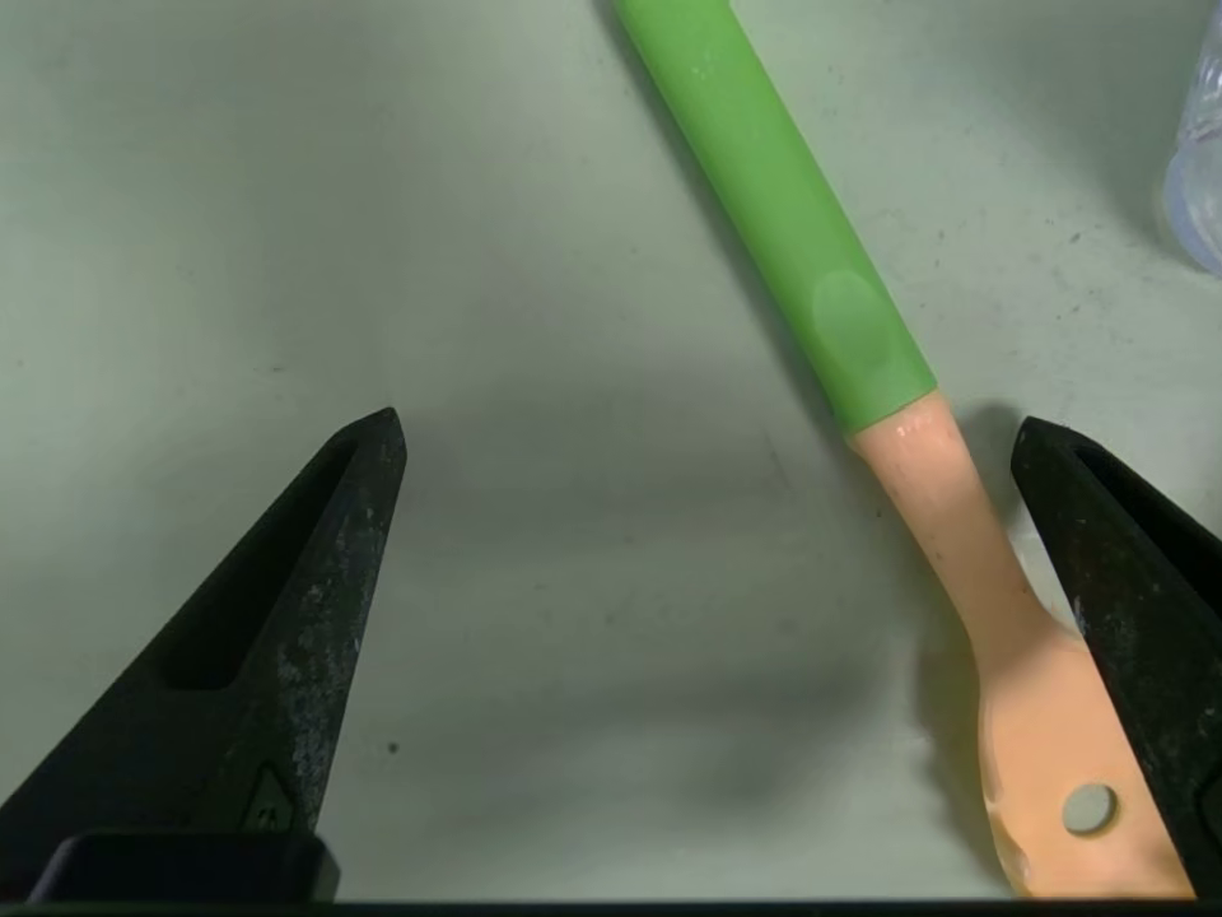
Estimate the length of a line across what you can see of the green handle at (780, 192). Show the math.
Real size ≈ 1.4 cm
Endpoints: (732, 219), (820, 171)
Size in pixels = √((820 - 732)² + (219 - 171)²) = 100 px
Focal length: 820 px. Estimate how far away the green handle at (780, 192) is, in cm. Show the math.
Depth = focal length · real size / size in pixels = 820 · 1.4 / 100 = 11.5 cm
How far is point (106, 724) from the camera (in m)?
0.07
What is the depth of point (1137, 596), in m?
0.09
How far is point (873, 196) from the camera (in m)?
0.13
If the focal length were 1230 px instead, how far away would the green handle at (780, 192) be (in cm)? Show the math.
Depth = focal length · real size / size in pixels = 1230 · 1.4 / 100 = 17.2 cm
